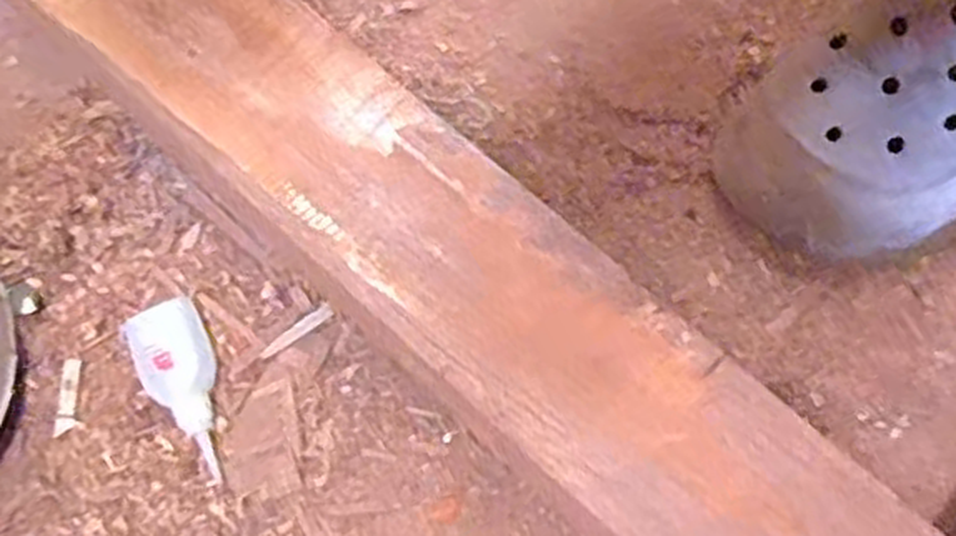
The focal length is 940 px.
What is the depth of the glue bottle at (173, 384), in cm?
43.6
